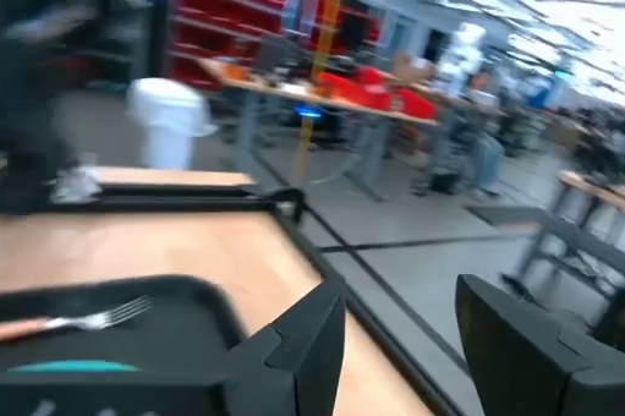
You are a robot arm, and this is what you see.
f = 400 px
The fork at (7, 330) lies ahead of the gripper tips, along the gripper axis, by 21.4 cm.
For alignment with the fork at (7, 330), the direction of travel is left.
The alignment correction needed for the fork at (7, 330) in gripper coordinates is 34.4 cm to the left and 17.0 cm down.
